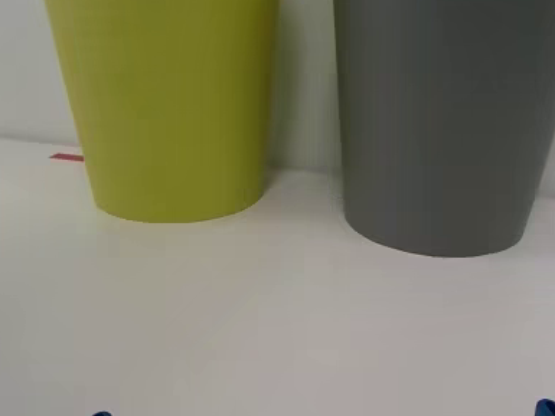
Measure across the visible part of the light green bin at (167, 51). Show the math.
Actual span ~ 16.6 cm
Opposite edges: (59, 56), (272, 76)
Span in pixels = sqrt((272 - 59)**2 + (76 - 56)**2) = 214 px
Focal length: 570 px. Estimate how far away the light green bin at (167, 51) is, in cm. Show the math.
Depth = focal length * actual span / span in pixels = 570 * 16.6 / 214 = 44.2 cm
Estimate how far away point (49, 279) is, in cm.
38.4
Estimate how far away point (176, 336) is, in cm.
33.0
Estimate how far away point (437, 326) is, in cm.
35.0
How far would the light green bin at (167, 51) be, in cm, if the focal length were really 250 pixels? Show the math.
Depth = focal length * actual span / span in pixels = 250 * 16.6 / 214 = 19.4 cm
